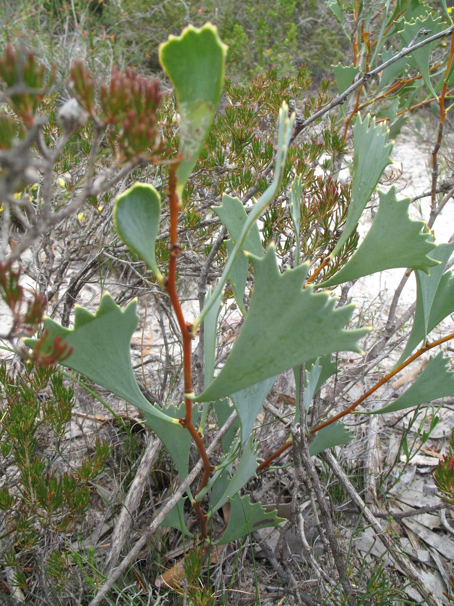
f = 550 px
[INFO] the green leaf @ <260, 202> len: 5 inches
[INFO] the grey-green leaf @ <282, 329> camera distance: 12 inches
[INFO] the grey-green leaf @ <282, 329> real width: 3 inches
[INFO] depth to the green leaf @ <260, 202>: 12 inches
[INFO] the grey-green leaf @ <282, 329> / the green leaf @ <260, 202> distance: 3 inches
